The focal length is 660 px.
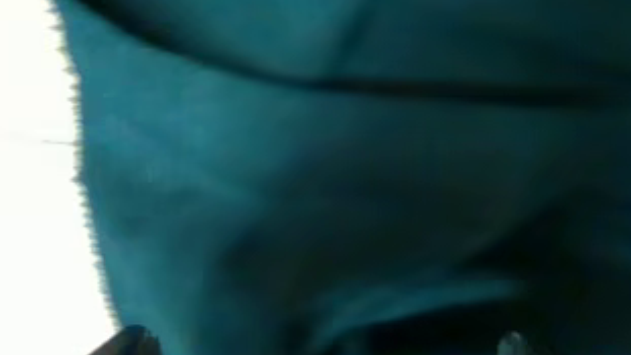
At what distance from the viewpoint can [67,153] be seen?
0.719ft

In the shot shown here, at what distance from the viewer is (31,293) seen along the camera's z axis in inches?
9.57

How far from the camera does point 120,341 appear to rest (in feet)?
0.287

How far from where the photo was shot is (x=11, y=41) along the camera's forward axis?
21.2 cm

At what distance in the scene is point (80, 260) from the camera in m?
0.231

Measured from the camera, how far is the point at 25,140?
0.223 m

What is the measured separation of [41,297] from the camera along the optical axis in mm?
242

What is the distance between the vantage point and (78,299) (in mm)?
237

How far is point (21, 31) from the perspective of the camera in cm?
21.0
